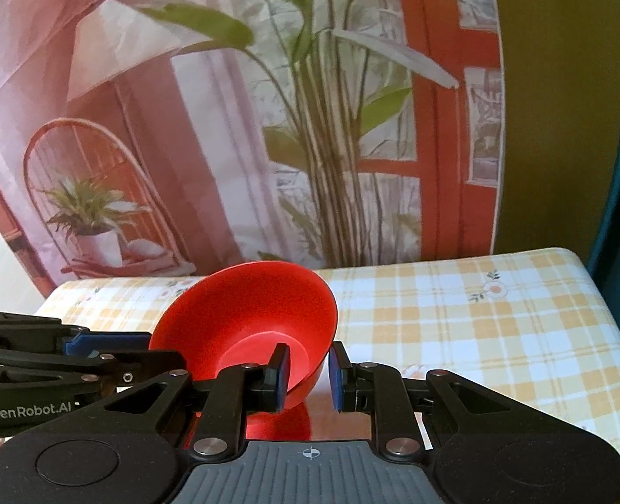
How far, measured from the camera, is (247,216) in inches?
19.60

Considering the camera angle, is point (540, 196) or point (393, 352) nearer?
point (393, 352)

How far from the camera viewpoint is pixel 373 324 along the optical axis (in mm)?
345

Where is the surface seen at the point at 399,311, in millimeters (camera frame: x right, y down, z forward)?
(100, 65, 351)

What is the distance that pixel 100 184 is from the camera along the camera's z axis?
503 mm

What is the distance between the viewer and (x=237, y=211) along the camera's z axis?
19.52 inches

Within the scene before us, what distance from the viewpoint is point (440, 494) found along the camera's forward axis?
4.1cm

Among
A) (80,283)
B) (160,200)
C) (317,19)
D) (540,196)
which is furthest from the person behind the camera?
(80,283)

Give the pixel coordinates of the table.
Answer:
(476, 331)

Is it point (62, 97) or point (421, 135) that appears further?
point (62, 97)

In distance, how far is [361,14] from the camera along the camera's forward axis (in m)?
0.286

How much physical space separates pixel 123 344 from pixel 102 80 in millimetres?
430

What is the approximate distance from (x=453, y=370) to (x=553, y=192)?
1.042 ft

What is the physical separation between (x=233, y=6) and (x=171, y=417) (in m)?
0.410

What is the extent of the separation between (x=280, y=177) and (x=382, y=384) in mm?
393

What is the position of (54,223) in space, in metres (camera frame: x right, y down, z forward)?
(-0.608, -0.079, 0.603)

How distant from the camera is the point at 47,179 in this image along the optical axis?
51.7 cm

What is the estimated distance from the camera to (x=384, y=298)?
373mm
